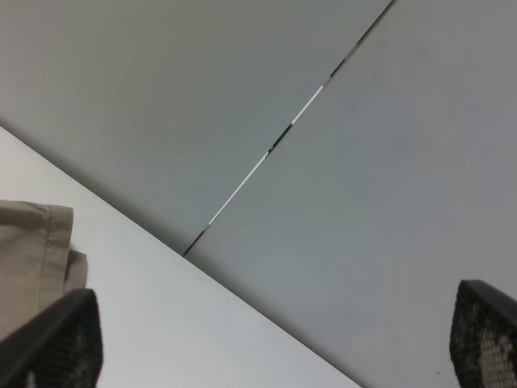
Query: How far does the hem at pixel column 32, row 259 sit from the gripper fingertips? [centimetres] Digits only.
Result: 42.3
